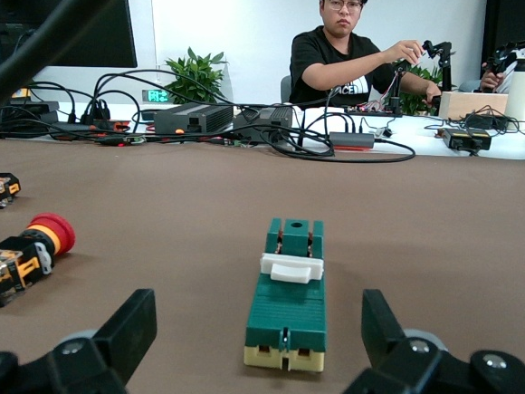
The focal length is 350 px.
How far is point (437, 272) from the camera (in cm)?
29.5
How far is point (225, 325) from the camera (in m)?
0.228
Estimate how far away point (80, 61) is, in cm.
81.9
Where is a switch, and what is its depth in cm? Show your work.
Location: (288, 308)
Edge pixels: (255, 291), (326, 297)
Size in pixels = √((326 − 255)² + (297 − 291)²) = 71 px
Real size ≈ 4.3 cm
Depth = focal length × real size ÷ size in pixels = 350 × 4.3 ÷ 71 = 21.2 cm
